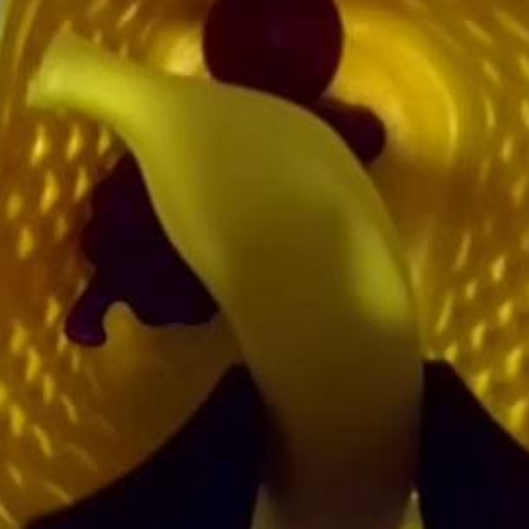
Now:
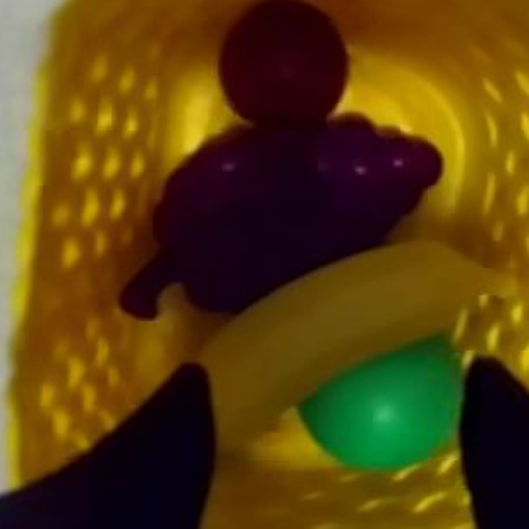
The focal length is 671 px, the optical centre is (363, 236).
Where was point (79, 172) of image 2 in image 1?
[37, 156]
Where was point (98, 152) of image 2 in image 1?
[60, 131]
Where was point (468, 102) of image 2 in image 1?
[463, 80]
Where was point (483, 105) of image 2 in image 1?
[480, 86]
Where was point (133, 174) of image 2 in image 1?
[98, 154]
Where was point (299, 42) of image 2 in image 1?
[283, 15]
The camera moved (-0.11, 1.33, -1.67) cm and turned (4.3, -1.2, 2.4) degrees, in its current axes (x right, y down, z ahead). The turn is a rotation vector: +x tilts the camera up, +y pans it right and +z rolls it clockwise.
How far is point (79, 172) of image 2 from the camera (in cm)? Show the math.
Match in image 1: (37, 156)
Lens distortion: too large to triangulate
Depth: about 17.2 cm
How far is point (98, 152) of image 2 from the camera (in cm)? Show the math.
Match in image 1: (60, 131)
Lens distortion: too large to triangulate
Depth: about 18.0 cm
